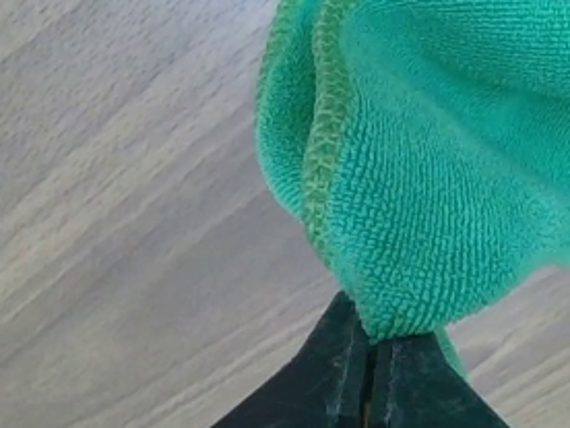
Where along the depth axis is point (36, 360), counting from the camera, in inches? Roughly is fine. Approx. 11 inches.
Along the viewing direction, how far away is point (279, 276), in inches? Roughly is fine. Approx. 10 inches.
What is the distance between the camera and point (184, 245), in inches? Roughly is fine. Approx. 10 inches.
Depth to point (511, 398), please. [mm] Approx. 246 millimetres.
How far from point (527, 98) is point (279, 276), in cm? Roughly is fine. Approx. 10 centimetres.
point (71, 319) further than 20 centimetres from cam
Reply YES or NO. YES.
